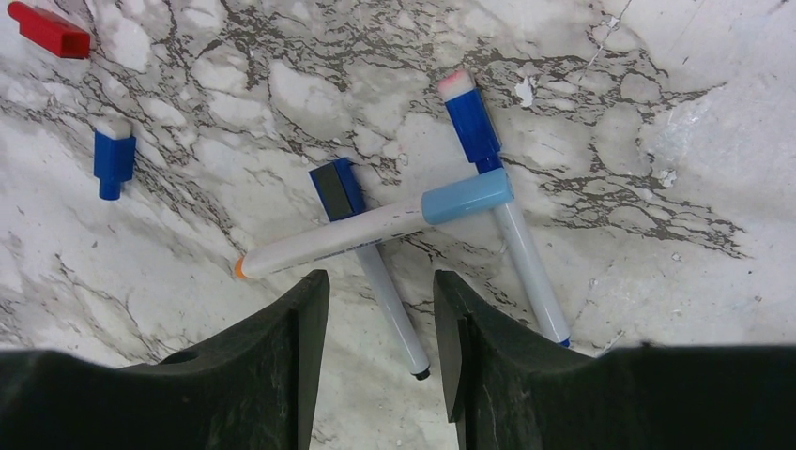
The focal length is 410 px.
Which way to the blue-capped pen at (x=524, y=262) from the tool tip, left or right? right
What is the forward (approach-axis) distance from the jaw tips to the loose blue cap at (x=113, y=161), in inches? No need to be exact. 3 inches
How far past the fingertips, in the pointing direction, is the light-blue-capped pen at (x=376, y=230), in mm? 14 millimeters
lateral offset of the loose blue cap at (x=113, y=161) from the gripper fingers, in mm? 129 millimeters to the left
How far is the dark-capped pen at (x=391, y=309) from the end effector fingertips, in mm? 31 millimeters
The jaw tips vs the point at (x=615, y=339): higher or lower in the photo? higher
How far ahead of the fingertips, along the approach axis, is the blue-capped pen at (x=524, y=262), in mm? 5 millimeters
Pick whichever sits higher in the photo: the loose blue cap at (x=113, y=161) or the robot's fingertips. the loose blue cap at (x=113, y=161)
